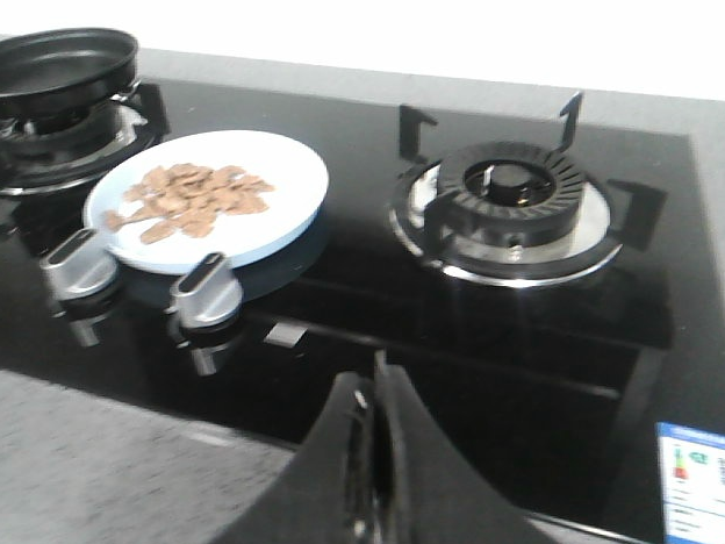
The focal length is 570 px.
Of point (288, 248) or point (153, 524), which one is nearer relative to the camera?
point (153, 524)

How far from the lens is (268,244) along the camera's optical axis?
39.8 cm

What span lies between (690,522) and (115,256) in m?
0.384

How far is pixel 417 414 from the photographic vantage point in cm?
9.3

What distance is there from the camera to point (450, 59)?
0.673 m

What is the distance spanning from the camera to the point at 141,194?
47.2cm

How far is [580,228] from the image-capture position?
1.387 ft

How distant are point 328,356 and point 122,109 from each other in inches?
14.69

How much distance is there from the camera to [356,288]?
394 millimetres

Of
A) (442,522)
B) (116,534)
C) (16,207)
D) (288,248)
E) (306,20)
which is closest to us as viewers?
(442,522)

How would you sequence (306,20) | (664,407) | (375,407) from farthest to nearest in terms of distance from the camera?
(306,20) → (664,407) → (375,407)

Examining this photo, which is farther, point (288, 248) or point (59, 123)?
point (59, 123)

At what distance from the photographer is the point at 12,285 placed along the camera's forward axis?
409 mm

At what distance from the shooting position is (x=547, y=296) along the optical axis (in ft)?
1.255

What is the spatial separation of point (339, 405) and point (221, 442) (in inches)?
9.35

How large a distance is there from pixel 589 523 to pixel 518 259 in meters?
0.177

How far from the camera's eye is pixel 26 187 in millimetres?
495

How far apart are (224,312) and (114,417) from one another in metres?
0.084

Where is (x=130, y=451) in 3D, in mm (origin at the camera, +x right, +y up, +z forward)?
(-124, -96, 310)

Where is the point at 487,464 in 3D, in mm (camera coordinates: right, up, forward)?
(63, -97, 293)

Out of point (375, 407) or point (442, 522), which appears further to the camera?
point (375, 407)

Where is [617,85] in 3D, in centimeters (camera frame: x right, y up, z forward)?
(28.3, 20.7, 63.7)

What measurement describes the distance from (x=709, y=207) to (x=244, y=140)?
0.396m
